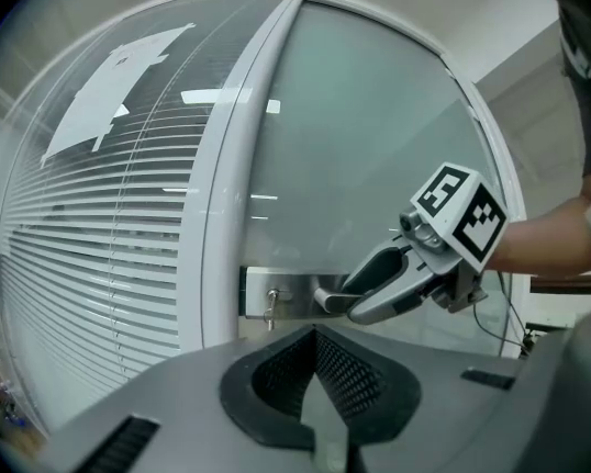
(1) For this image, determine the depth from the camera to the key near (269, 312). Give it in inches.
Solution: Approximately 8.5 in.
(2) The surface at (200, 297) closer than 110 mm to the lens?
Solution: No.
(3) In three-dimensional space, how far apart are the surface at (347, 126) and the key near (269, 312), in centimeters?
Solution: Approximately 36.8 cm.
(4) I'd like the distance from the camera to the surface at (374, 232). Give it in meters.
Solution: Approximately 0.270 m.
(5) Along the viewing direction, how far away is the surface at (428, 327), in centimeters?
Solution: Approximately 27.1 cm.
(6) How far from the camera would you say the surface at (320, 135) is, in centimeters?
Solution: Approximately 28.2 cm.
